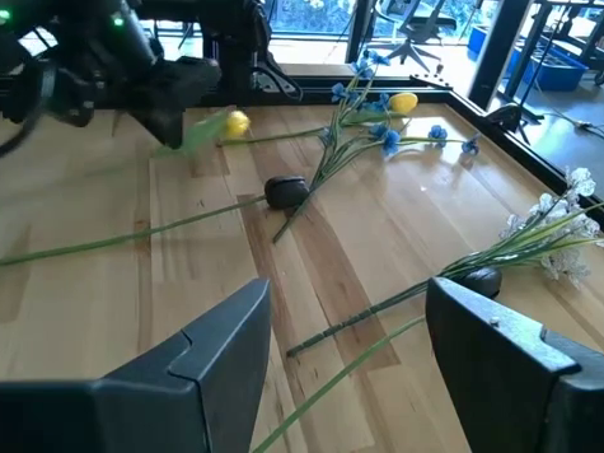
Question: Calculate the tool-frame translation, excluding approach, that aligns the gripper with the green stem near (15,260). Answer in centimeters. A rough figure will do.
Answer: left by 26 and down by 9

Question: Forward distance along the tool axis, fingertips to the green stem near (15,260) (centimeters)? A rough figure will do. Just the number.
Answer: 21

